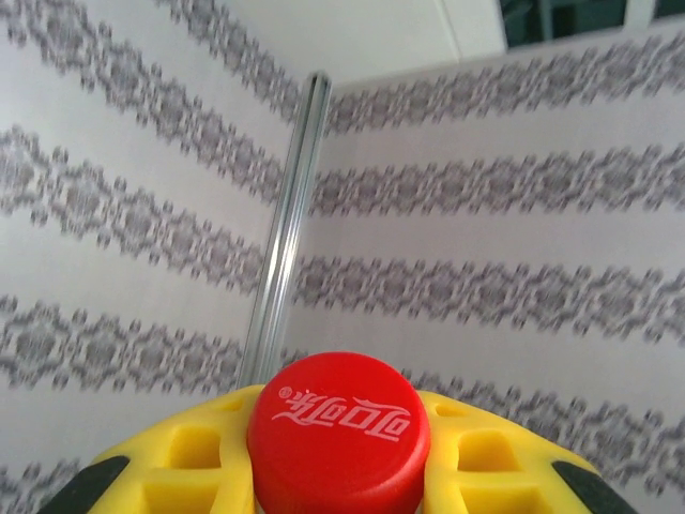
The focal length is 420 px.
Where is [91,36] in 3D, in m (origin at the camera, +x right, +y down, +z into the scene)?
(-0.230, -0.211, 0.393)

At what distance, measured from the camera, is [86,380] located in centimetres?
39.6

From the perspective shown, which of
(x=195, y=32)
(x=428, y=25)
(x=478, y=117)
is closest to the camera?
(x=195, y=32)

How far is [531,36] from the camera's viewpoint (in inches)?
82.54

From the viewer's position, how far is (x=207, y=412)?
8.0 centimetres

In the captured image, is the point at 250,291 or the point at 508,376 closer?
the point at 508,376

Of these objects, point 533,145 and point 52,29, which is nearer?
point 52,29

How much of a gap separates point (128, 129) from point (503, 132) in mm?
434

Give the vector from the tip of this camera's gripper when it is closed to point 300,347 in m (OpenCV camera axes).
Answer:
(-0.049, 0.084, 0.482)

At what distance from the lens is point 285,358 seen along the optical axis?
0.582 m

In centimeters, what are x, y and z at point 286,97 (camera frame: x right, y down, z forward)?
(-7.5, -24.9, 64.5)

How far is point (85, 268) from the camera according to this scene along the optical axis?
1.286 feet

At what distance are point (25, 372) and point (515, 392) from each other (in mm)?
461

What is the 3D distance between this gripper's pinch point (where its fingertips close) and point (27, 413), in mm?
381

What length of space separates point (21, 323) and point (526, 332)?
0.479m

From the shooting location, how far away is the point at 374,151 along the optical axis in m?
0.610

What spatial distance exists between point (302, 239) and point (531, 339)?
13.18 inches

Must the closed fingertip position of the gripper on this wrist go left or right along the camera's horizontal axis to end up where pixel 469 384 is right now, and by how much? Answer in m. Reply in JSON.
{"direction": "right", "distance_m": 0.147}

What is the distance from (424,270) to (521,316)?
0.124m

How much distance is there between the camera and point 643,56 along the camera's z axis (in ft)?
1.549

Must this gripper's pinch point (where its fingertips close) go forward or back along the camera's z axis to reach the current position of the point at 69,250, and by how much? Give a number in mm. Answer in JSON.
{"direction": "forward", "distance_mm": 285}

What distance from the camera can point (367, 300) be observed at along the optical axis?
1.800 ft

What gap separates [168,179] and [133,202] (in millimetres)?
53

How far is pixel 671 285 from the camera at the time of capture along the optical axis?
1.324 ft

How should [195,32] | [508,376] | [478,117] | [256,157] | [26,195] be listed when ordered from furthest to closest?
[256,157] → [478,117] → [195,32] → [508,376] → [26,195]

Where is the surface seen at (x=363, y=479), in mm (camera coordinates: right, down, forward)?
(4, 32, 62)

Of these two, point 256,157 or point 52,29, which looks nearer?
point 52,29
